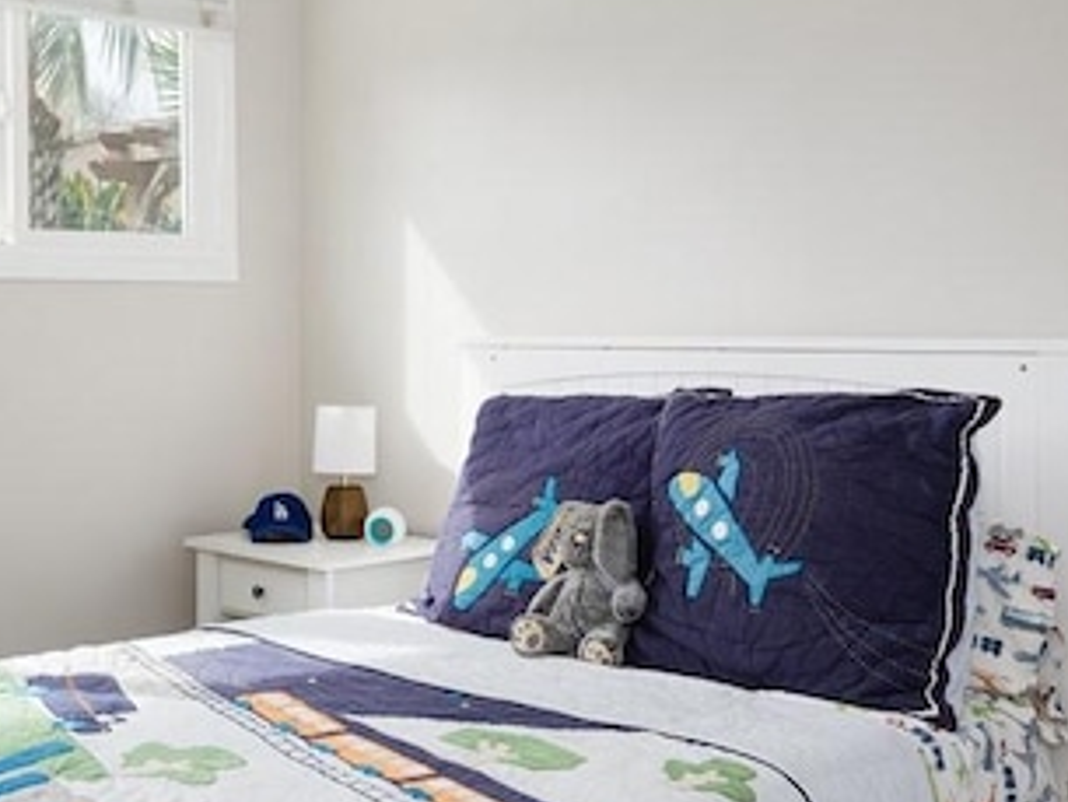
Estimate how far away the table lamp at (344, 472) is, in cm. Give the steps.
Opposite edges: (344, 405), (344, 540)
Actual size ~ 34.4 cm
Size in the image = 540 - 405 = 135 px
Focal length ~ 1560 px
Depth = focal length * actual size / size in the image = 1560 * 34.4 / 135 = 397.5 cm
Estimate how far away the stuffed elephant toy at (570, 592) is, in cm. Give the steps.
Opposite edges: (580, 501), (580, 661)
Actual size ~ 28.3 cm
Size in the image = 661 - 501 = 160 px
Depth = focal length * actual size / size in the image = 1560 * 28.3 / 160 = 275.9 cm
